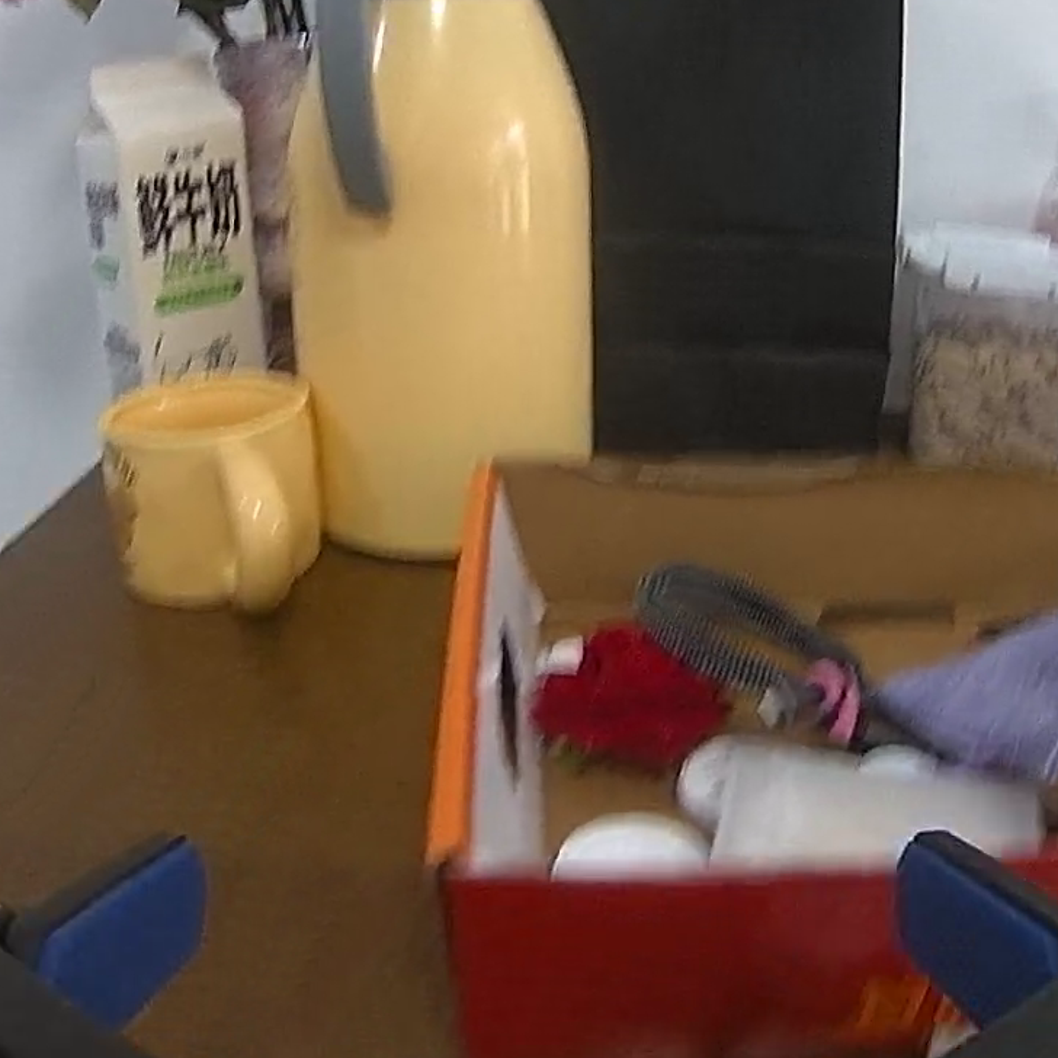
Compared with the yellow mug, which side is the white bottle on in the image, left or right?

Right.

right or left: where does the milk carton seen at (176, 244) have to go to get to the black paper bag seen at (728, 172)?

Right.

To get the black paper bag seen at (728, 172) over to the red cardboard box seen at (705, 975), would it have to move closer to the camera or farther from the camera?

Closer.

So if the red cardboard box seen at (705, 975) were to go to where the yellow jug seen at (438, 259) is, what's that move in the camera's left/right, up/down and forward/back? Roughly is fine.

Left: 79 mm / up: 214 mm / forward: 224 mm.

